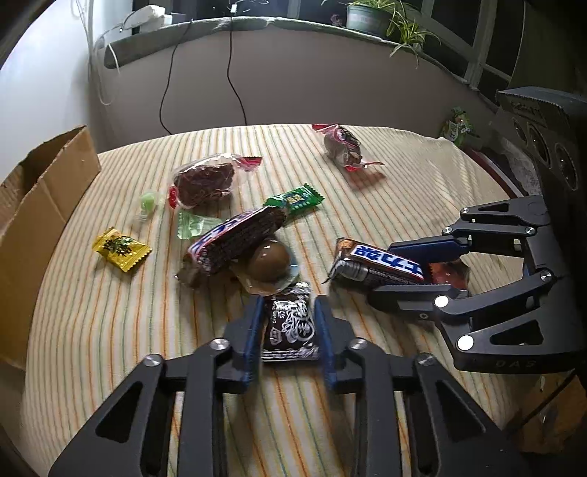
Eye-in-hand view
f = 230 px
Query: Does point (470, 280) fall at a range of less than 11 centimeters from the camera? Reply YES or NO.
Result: NO
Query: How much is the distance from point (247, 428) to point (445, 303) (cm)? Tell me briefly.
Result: Measured in 3D, the distance from point (247, 428) to point (445, 303) is 11.1 centimeters.
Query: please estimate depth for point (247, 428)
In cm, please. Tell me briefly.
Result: Point (247, 428) is at a depth of 8.1 centimeters.
